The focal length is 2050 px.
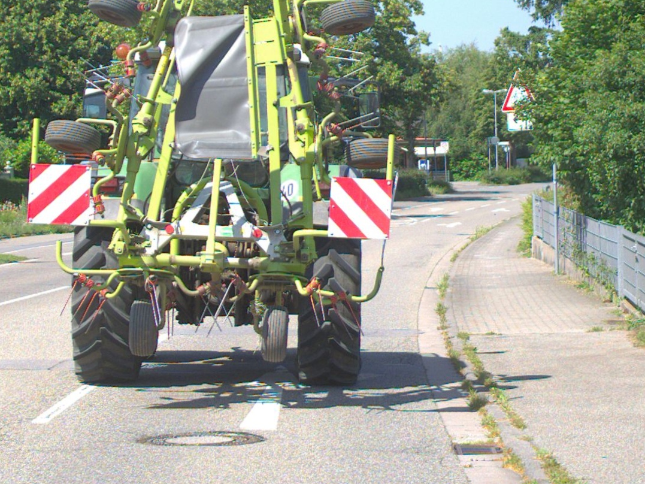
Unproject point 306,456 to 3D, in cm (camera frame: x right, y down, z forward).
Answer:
(-10, 128, 1232)

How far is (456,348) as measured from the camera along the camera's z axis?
20.8 m

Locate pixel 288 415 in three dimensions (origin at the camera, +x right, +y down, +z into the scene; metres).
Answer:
(-0.24, 1.22, 14.50)

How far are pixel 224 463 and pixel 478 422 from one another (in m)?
2.88

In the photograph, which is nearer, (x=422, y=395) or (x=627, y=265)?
(x=422, y=395)

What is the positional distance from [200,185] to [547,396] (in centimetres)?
320

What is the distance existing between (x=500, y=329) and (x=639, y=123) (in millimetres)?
4290

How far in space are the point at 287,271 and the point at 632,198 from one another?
1348cm

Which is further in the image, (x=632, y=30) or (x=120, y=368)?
(x=632, y=30)

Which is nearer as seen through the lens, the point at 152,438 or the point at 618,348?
the point at 152,438

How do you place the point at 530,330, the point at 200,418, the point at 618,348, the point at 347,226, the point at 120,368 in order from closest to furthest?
the point at 347,226 < the point at 200,418 < the point at 120,368 < the point at 618,348 < the point at 530,330

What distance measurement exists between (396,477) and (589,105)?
18.4m

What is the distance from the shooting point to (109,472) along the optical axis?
11.4 m

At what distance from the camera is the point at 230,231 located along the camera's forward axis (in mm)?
14253

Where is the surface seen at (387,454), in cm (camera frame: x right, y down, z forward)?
(39, 129, 1254)

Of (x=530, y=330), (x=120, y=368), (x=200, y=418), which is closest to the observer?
(x=200, y=418)

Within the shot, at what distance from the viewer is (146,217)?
47.0 feet

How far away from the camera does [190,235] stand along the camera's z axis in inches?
559

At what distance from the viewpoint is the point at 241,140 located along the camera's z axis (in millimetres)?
13789

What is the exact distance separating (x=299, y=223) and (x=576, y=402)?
2.42 metres

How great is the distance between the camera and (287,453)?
1229 centimetres

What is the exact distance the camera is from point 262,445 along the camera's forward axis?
508 inches

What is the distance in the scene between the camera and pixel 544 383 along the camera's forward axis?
1661 cm
